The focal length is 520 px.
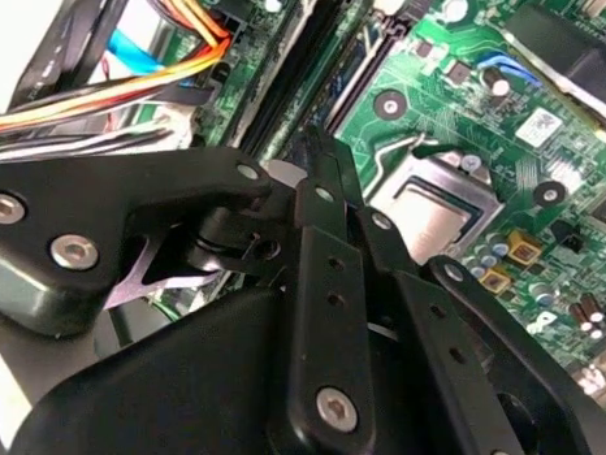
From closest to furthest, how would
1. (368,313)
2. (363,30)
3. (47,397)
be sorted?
(47,397) → (368,313) → (363,30)

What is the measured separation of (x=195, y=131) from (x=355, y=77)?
0.063 m

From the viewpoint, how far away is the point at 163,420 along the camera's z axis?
0.204ft

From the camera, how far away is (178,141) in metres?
0.176

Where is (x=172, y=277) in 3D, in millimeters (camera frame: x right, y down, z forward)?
(-28, 10, 108)

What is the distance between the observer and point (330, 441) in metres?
0.063

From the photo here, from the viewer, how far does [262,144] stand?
192 millimetres

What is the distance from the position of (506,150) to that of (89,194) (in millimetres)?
160

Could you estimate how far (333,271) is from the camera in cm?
9.4

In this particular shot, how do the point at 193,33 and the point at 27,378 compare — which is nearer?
the point at 27,378

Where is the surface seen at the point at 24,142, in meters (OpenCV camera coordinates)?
(-0.081, -0.025, 0.144)

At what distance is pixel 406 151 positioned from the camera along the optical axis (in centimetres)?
19.5

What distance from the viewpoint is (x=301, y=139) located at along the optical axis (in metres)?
0.164

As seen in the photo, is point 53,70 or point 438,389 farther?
point 53,70

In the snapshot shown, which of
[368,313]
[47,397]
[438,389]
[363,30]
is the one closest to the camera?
[47,397]

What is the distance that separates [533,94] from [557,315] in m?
0.114

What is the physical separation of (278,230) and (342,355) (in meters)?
0.046

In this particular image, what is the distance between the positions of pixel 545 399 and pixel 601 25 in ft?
0.424

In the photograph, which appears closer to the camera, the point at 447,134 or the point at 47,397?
the point at 47,397

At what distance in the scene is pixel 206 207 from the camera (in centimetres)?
10.8

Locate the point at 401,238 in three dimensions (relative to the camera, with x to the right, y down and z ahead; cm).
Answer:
(2.5, 0.3, 13.1)

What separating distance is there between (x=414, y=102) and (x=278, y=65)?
5.2 cm

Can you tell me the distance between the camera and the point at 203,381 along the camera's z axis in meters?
0.070
